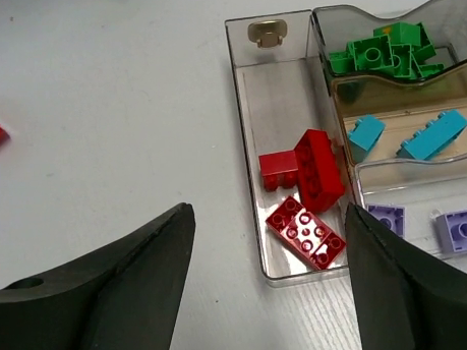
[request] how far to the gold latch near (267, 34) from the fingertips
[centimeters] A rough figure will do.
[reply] 27 cm.
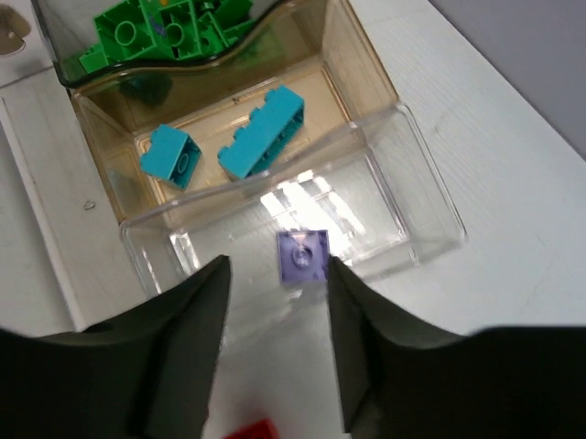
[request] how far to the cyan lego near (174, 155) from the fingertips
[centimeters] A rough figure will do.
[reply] 11 cm.
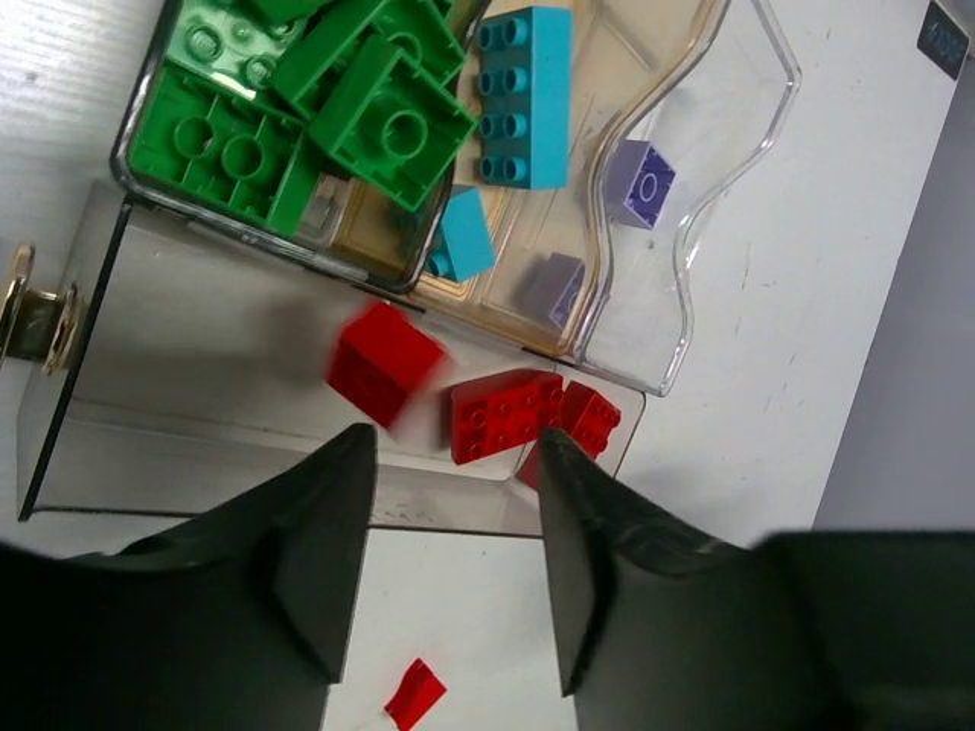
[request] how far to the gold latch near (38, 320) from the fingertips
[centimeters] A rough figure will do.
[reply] 11 cm.
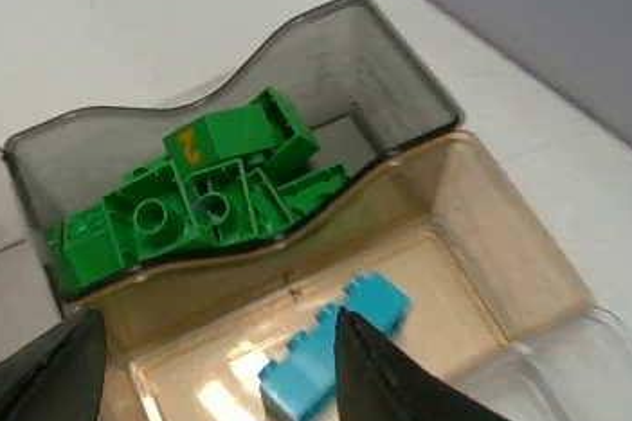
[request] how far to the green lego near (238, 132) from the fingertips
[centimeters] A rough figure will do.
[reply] 15 cm.
